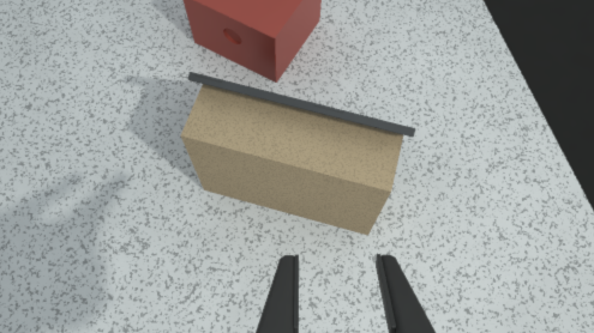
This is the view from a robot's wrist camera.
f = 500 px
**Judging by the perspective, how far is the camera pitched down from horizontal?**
67 deg

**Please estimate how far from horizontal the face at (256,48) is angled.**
90 deg

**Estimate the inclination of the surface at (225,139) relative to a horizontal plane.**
1 deg

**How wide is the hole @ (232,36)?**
1.7 centimeters

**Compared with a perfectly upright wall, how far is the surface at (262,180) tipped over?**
0 deg

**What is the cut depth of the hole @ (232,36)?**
0.3 centimeters

